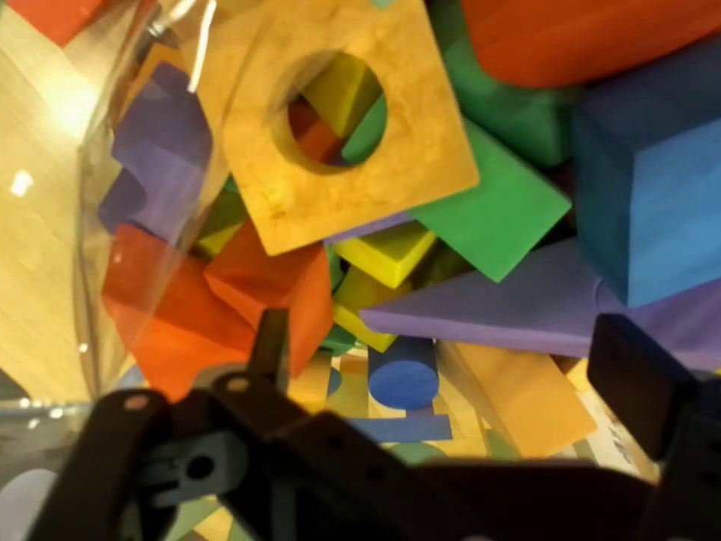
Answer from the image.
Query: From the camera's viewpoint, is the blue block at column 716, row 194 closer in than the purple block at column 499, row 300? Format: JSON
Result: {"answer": true}
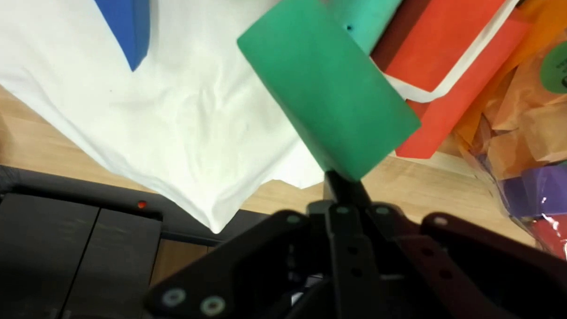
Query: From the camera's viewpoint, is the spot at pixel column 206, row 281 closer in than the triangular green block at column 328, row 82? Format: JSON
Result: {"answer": true}
